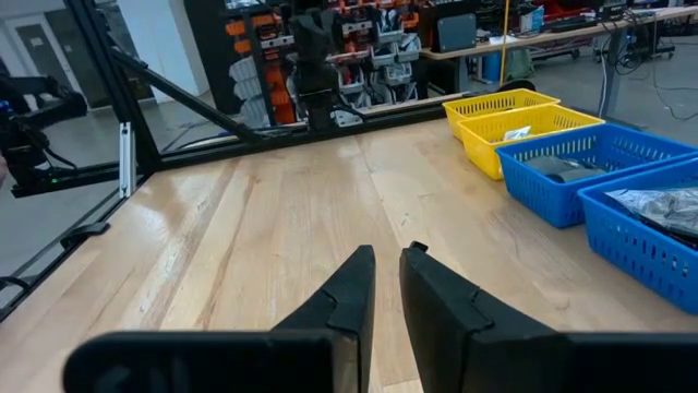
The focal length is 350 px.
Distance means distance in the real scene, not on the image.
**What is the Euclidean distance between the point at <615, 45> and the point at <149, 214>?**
around 3.250 m

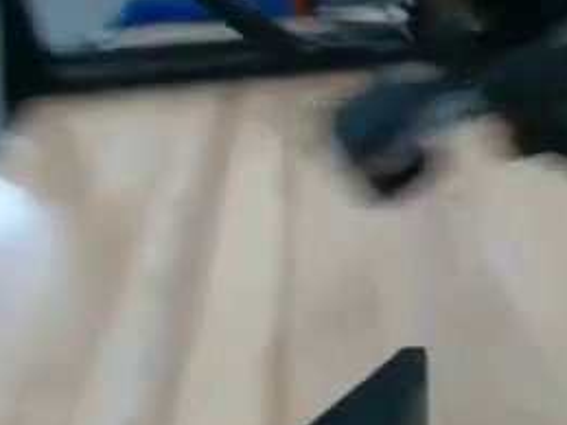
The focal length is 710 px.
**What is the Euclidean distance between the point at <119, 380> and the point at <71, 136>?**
around 0.301 m

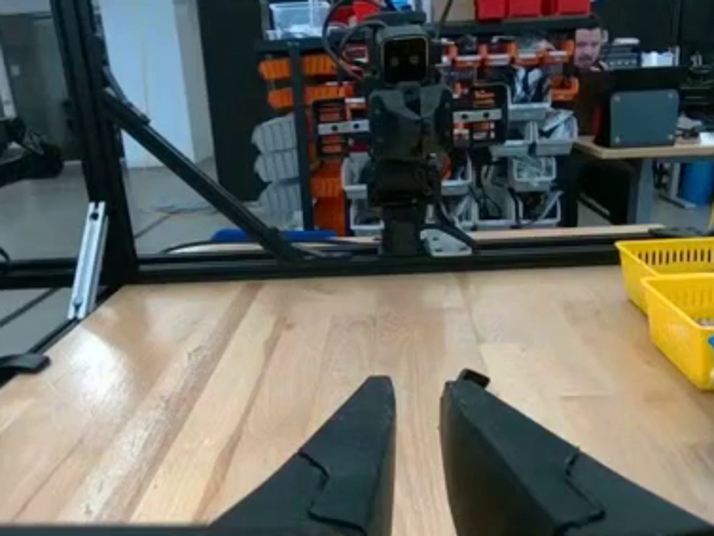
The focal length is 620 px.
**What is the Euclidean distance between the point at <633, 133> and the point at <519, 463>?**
around 2.387 m

